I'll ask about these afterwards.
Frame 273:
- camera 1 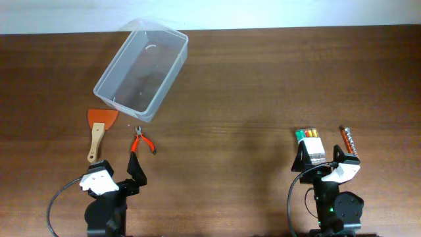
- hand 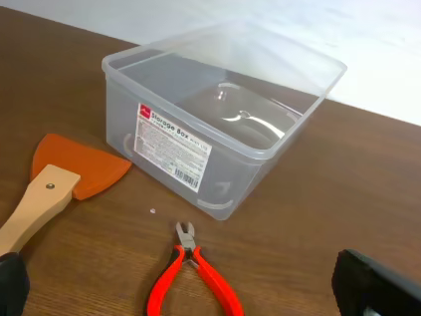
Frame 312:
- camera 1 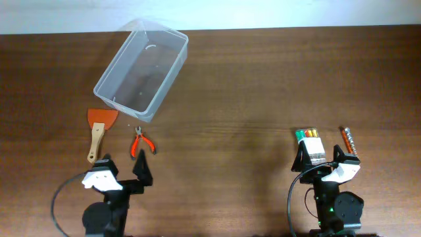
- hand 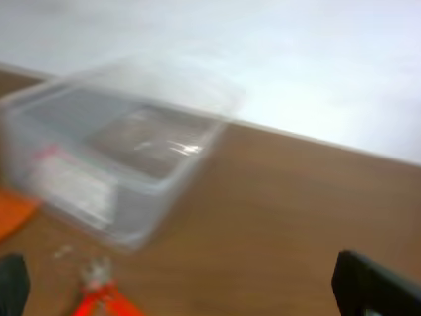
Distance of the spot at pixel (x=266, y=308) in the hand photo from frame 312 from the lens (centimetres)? 31.9
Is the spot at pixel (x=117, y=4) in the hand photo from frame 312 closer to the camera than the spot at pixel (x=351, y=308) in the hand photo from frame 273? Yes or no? no
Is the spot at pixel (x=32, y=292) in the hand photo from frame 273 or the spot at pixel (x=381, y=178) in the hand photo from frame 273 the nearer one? spot at pixel (x=32, y=292) in the hand photo from frame 273
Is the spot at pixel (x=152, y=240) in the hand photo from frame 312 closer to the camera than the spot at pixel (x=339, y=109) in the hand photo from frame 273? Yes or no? yes
